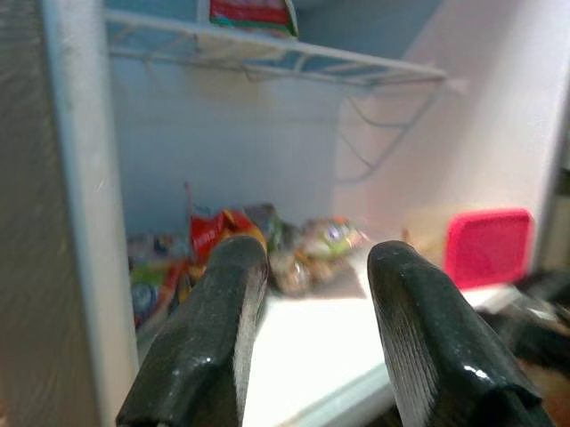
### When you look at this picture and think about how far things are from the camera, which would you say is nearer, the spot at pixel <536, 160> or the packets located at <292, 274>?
The packets located at <292, 274>.

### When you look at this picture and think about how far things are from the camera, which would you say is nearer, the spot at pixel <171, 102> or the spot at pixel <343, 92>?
The spot at pixel <171, 102>.

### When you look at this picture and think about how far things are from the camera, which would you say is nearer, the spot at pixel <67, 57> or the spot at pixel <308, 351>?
The spot at pixel <67, 57>.

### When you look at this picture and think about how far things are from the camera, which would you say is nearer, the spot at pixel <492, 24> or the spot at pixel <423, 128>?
The spot at pixel <492, 24>.

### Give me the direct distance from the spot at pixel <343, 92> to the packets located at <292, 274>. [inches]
10.0 inches.

